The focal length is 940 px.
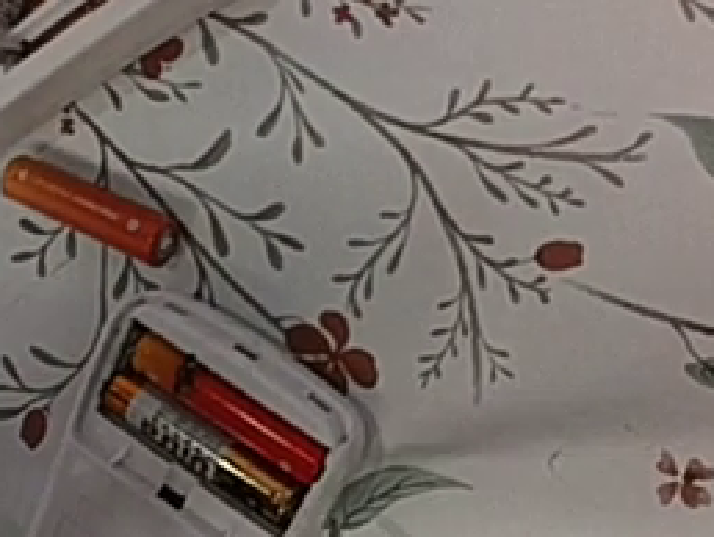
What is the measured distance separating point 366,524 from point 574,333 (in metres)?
0.055

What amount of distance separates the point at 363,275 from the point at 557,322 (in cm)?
3.7

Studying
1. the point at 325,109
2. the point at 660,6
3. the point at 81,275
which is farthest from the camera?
the point at 81,275

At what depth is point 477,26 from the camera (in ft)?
0.532

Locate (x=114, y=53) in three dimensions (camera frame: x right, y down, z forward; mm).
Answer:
(-47, -42, 177)

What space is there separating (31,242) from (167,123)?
0.045m

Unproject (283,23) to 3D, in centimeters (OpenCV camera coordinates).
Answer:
(-1.4, -4.7, 17.6)

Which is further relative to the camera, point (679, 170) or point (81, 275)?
point (81, 275)

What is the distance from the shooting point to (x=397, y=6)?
6.59 inches

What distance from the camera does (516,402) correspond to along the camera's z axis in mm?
165

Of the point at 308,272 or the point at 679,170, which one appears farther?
the point at 308,272

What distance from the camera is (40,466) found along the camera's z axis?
0.209m

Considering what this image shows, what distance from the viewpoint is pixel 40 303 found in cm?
20.4

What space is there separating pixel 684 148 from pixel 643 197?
0.036 ft

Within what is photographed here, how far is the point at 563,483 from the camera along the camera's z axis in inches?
6.42

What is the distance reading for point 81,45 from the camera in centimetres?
16.9

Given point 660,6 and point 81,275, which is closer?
point 660,6

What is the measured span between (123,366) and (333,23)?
76 millimetres

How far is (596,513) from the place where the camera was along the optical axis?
16.1 centimetres

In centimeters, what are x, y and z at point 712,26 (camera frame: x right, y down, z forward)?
(5.9, -4.1, 14.7)

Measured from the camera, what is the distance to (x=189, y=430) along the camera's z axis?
174 millimetres

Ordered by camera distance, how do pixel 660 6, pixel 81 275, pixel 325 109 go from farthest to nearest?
1. pixel 81 275
2. pixel 325 109
3. pixel 660 6

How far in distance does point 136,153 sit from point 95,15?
0.109 feet
